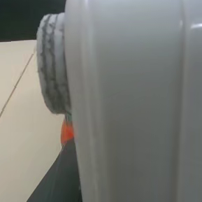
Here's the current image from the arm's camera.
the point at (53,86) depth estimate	6.4 centimeters.
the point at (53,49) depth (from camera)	6.3 centimeters.
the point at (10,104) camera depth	42.7 centimeters.
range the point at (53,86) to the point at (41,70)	0.5 centimeters.
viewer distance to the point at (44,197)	6.3 centimeters.
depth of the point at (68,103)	6.4 centimeters.
